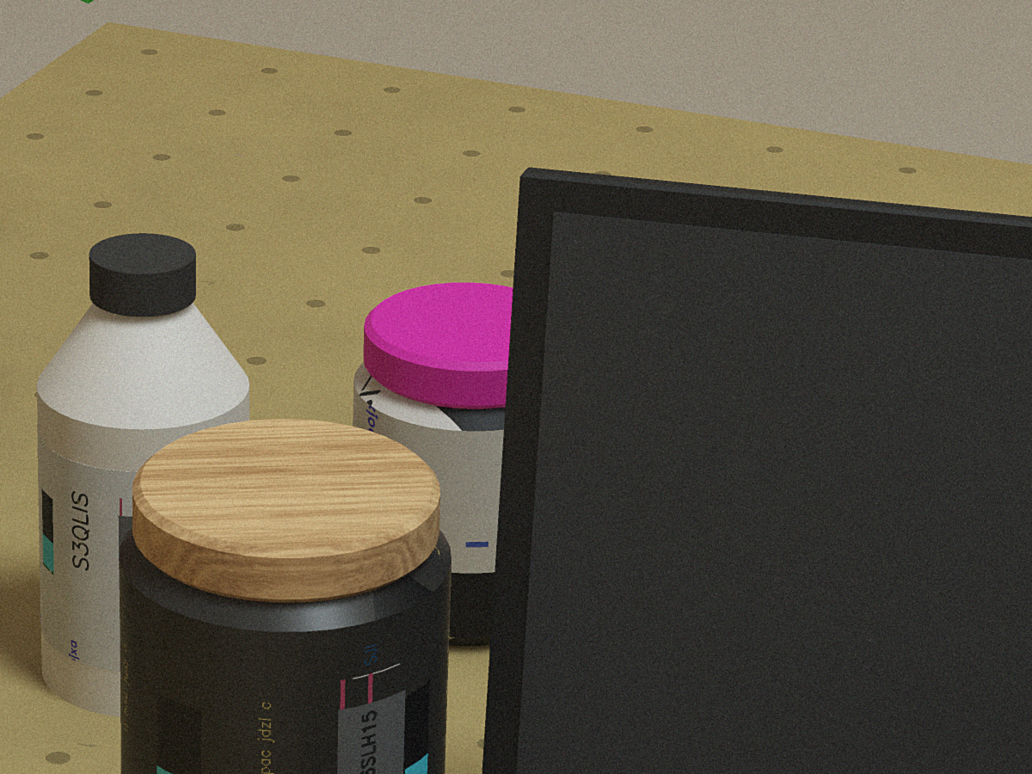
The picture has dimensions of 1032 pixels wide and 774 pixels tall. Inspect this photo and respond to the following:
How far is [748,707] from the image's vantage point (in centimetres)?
96.8

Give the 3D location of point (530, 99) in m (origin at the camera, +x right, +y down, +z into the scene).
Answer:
(0.006, -0.119, 1.591)

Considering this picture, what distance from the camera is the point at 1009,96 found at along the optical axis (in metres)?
3.533

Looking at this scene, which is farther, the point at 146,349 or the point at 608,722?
the point at 146,349

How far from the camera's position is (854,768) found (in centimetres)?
96.8

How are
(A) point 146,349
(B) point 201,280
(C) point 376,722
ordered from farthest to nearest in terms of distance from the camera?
(B) point 201,280
(A) point 146,349
(C) point 376,722

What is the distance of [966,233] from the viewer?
0.928m

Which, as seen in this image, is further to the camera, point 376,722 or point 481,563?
point 481,563

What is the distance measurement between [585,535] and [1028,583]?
4.36 inches

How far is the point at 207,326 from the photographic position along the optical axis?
109.3 centimetres

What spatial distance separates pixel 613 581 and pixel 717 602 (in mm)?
27

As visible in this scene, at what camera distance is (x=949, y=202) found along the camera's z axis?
150.2 cm

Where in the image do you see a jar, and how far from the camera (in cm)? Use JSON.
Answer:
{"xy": [284, 605], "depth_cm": 91.5}

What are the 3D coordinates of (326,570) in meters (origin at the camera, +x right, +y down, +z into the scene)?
(-0.045, 0.044, 0.911)

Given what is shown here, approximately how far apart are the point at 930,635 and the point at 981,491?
0.130 feet

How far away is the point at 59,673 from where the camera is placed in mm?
1116

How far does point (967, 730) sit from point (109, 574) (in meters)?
0.266

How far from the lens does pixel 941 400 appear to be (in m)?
0.939
